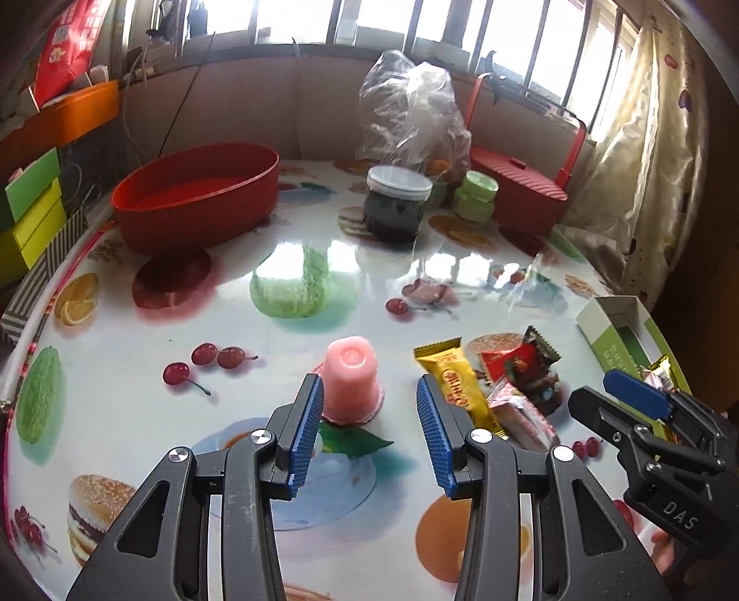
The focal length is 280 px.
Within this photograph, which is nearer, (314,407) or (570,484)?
(570,484)

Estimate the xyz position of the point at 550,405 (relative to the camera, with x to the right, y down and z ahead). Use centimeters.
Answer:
(14.6, 7.6, 18.2)

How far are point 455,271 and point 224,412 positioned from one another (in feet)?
0.789

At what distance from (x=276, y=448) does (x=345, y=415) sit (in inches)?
3.30

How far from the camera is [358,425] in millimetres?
158

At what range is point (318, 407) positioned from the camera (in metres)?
0.106

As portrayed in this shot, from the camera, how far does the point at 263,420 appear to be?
0.150 meters

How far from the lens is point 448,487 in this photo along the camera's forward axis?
0.066 metres

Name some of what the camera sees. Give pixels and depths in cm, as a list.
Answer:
- pink jelly cup (350,384): 14.0 cm
- round table (138,323): 17.3 cm
- red oval tub (194,199): 20.3 cm

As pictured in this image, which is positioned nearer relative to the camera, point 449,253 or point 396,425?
point 396,425

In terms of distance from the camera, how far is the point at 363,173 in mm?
425

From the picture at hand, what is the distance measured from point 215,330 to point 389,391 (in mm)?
130

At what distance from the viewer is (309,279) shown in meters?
0.236

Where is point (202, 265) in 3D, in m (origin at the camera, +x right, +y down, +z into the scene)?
(-0.151, -0.041, 0.227)

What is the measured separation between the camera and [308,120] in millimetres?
413

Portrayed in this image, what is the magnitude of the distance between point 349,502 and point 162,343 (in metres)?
0.166

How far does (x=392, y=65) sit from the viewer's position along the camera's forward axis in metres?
0.275

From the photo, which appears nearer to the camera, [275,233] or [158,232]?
[158,232]
